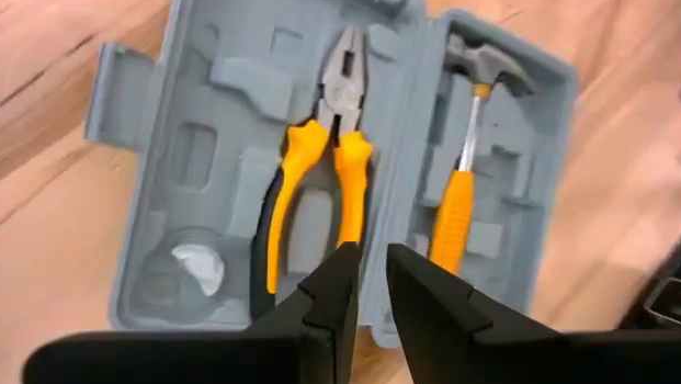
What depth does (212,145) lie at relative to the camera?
185 mm

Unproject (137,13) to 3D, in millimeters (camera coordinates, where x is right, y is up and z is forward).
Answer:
(-98, 86, 172)

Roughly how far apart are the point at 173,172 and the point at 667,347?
185 millimetres

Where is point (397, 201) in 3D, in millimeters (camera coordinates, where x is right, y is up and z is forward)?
(33, -5, 202)

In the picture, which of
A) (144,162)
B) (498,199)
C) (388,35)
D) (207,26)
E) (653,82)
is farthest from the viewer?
(653,82)

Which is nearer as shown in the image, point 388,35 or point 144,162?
point 144,162

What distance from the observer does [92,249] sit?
0.566 ft

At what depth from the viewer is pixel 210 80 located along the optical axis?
0.181m

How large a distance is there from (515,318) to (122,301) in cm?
16.4

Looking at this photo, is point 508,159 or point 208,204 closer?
point 208,204

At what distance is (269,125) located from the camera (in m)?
0.186

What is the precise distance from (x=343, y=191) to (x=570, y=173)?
0.208m

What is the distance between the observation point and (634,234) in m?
0.318

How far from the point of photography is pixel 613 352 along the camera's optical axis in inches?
1.34

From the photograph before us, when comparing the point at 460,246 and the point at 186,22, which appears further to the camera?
the point at 460,246

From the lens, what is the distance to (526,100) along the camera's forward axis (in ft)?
0.788

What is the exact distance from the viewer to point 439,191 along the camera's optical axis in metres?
0.217

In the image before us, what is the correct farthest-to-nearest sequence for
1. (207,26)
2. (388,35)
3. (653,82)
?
(653,82) > (388,35) > (207,26)

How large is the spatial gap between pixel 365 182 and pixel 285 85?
66 millimetres

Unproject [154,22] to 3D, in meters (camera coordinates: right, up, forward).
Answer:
(-0.091, 0.083, 0.175)

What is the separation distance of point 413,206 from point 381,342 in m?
0.083

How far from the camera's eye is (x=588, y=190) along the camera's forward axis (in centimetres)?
29.2

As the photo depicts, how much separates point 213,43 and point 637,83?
348 millimetres
